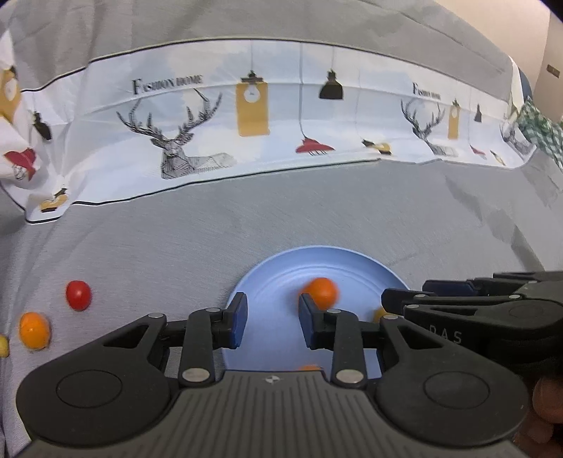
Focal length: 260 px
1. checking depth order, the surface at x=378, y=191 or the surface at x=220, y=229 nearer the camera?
The closer one is the surface at x=220, y=229.
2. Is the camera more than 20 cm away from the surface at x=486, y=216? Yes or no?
yes
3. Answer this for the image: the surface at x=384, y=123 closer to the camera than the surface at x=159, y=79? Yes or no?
no
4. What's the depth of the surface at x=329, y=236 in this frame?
The surface at x=329, y=236 sits about 33.0 cm away.
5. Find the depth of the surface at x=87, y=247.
Roughly 27.1 cm.
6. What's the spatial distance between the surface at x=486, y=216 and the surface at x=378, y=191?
My estimate is 25.4 cm.
